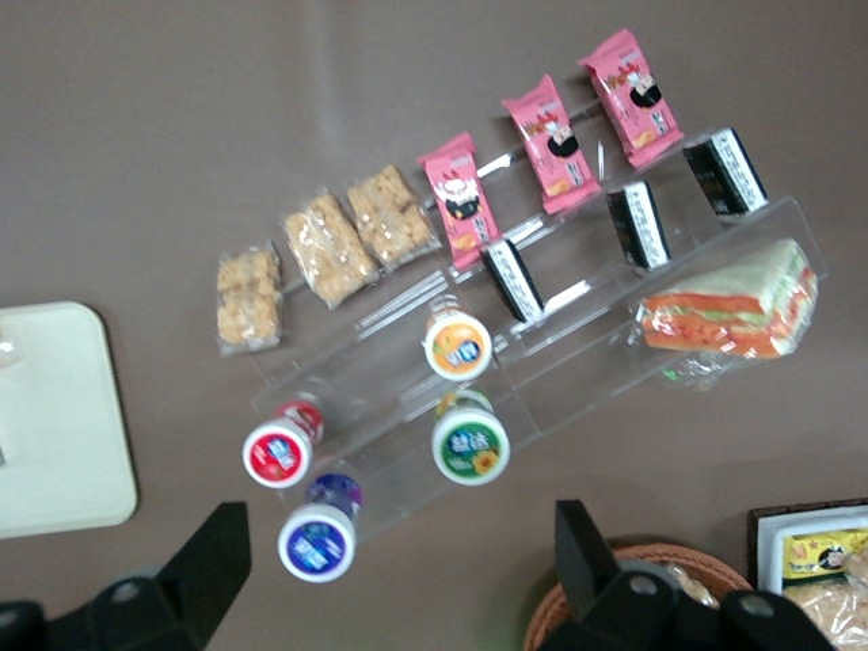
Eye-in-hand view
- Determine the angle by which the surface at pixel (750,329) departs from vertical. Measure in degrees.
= 22
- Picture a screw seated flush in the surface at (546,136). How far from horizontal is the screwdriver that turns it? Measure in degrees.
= 85
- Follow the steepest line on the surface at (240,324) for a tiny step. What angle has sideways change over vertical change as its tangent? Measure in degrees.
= 73
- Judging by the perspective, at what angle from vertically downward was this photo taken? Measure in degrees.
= 8
